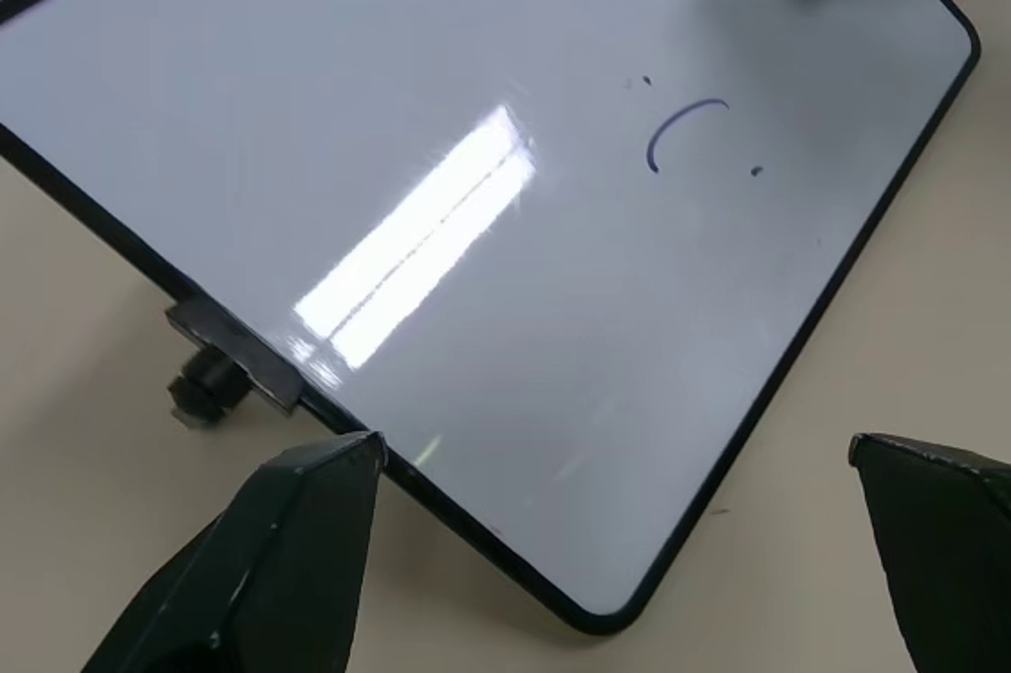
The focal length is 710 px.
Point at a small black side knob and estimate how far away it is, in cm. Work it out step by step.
Location: (204, 387)
Endpoints: (183, 367), (227, 412)
Apparent span = √((227 − 183)² + (412 − 367)²) = 63 px
Real span ≈ 1.1 cm
Distance = focal length × real span / apparent span = 710 × 1.1 / 63 = 12.4 cm
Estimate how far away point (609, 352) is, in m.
0.187
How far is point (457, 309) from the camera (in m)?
0.171
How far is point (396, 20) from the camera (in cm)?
17.8
